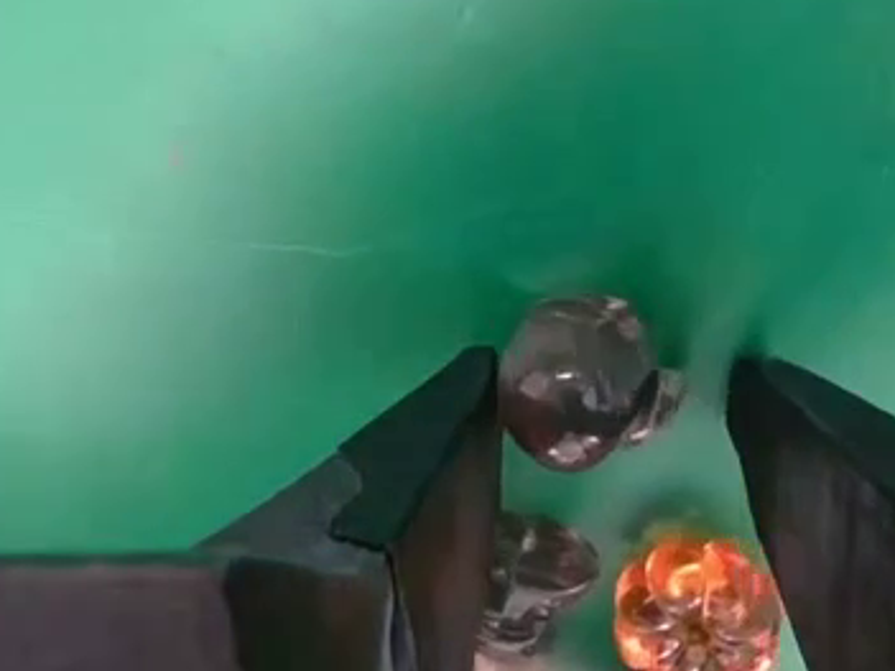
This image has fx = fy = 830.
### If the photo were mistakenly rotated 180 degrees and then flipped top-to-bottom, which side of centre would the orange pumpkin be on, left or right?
left

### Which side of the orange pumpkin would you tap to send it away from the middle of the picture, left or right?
left

